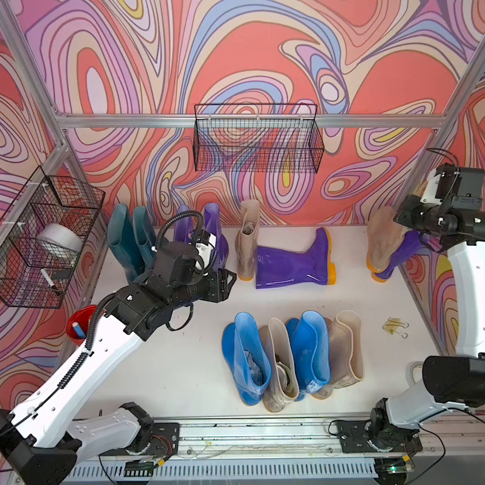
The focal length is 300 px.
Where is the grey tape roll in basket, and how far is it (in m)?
(60, 235), 0.749 m
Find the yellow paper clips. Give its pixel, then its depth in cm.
(393, 325), 93.1 cm
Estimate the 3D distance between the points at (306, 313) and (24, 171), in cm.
80.6
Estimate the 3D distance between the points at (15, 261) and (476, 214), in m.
0.948
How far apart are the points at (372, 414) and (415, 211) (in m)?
0.476
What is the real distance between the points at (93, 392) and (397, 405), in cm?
59.9
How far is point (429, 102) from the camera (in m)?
0.898
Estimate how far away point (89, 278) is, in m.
1.112
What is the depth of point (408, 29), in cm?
75.9
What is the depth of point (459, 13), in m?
0.734
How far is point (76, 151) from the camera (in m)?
0.992
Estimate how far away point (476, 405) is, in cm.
47.6
